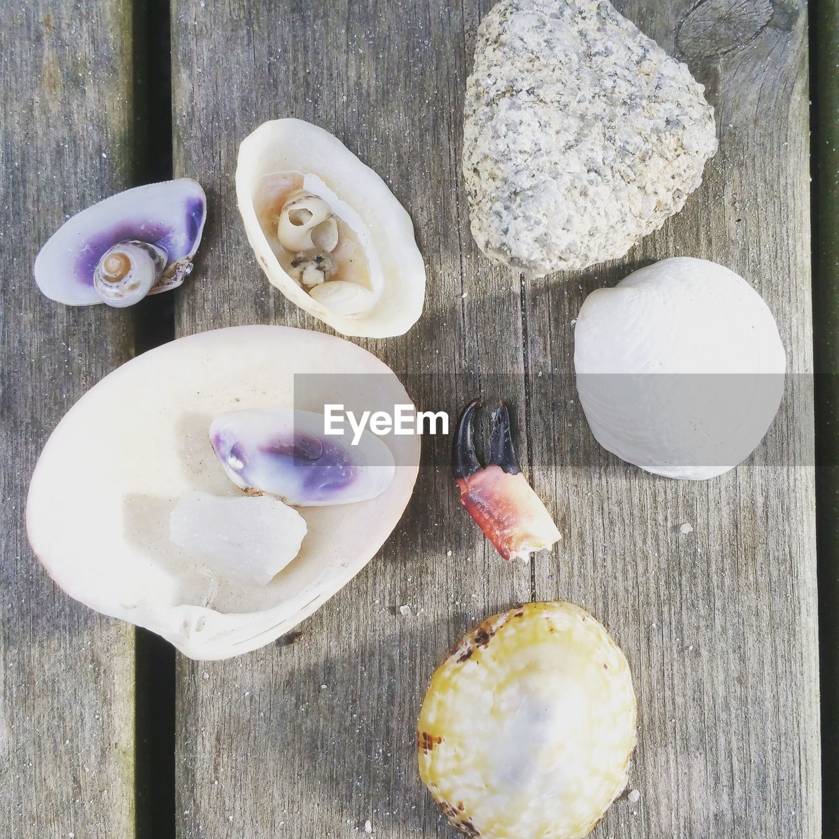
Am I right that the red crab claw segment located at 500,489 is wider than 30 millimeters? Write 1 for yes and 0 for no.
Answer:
0
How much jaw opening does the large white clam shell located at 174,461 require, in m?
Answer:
About 0.086 meters
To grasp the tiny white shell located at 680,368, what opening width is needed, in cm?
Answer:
About 4.7 centimeters
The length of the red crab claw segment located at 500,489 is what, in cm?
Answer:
About 3.5 centimeters
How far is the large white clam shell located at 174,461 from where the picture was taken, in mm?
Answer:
About 184 millimeters
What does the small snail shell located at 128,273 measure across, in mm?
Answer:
About 17 millimeters
